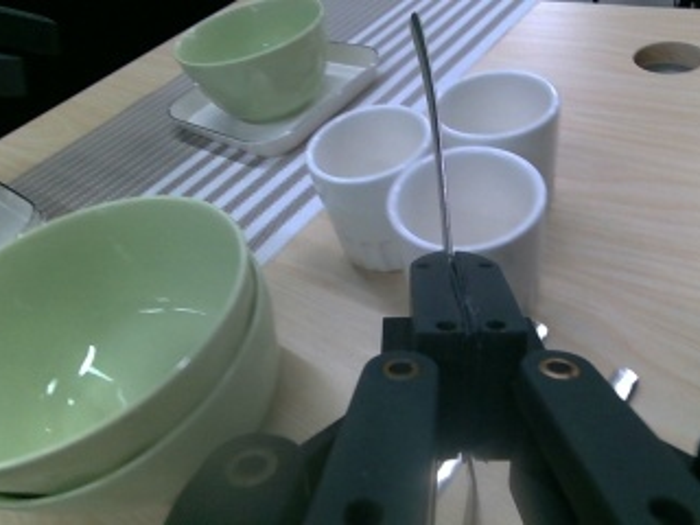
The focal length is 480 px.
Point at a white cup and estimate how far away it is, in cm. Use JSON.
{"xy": [375, 138], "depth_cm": 25.8}
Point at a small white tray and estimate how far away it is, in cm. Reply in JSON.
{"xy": [267, 138], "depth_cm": 37.7}
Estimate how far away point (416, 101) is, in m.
0.376
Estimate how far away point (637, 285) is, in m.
0.229
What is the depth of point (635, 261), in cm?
23.8
